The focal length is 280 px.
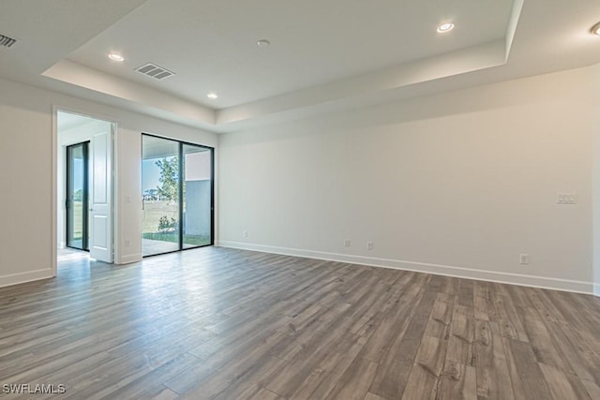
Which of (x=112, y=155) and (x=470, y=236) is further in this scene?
(x=112, y=155)

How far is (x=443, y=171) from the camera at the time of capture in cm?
435

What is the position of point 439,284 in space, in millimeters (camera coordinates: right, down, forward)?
(1943, 1178, 3846)

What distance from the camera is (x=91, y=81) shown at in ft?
13.2

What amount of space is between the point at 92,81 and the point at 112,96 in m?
0.33

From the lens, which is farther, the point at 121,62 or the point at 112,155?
the point at 112,155

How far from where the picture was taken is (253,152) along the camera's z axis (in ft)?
20.9

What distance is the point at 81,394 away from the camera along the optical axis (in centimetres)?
166

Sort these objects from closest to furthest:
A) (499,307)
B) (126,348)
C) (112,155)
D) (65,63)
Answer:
1. (126,348)
2. (499,307)
3. (65,63)
4. (112,155)

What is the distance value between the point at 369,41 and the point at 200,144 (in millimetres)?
4537

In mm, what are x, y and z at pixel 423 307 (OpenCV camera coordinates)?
(1351, 1181, 3020)

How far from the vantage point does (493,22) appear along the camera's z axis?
301cm

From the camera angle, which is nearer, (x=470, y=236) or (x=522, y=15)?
(x=522, y=15)

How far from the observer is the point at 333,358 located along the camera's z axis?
2062mm

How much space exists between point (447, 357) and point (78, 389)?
2.52m

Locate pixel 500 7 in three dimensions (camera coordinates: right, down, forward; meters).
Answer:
(2.00, -1.93, 2.75)

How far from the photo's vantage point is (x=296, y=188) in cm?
578

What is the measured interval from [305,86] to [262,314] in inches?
147

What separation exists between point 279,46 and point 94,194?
4.77 m

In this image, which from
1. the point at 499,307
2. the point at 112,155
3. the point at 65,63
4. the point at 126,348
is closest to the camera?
the point at 126,348

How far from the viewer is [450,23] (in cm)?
304

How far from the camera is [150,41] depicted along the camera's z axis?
10.9ft

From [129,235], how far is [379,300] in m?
4.59
